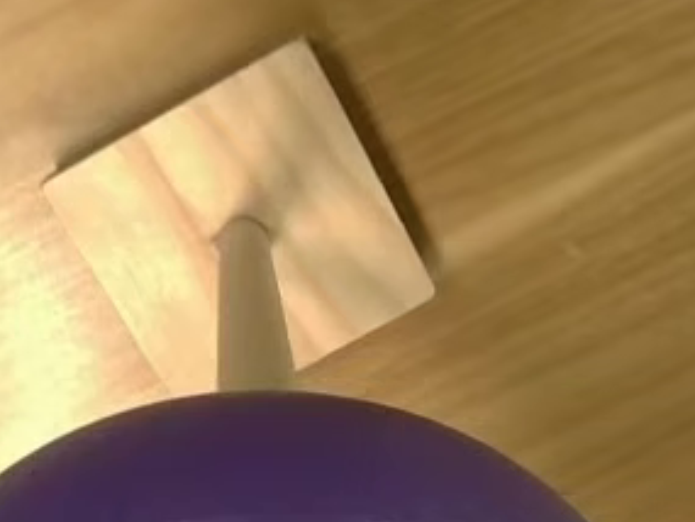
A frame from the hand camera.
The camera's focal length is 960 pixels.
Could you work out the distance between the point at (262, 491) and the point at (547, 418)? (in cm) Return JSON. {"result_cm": 26.3}
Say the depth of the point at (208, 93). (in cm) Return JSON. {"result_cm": 25.9}
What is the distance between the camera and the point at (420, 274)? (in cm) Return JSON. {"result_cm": 28.0}
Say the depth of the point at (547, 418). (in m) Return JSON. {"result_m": 0.319}
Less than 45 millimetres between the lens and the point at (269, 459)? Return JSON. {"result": false}
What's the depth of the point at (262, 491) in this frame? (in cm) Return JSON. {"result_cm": 6.8}
